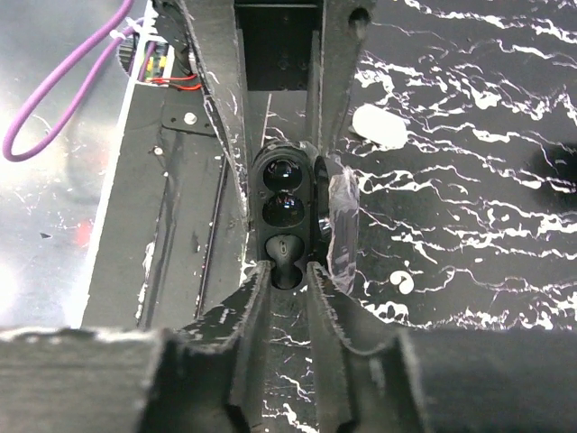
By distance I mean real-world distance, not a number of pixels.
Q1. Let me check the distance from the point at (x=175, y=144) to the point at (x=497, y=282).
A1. 17.0 inches

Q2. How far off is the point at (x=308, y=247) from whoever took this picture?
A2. 5.5 inches

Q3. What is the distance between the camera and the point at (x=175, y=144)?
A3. 16.5 inches

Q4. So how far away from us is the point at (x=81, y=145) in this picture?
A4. 16.1 inches

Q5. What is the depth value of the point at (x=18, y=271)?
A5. 15.0 inches

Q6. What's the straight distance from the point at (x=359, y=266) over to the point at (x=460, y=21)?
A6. 14.9 inches

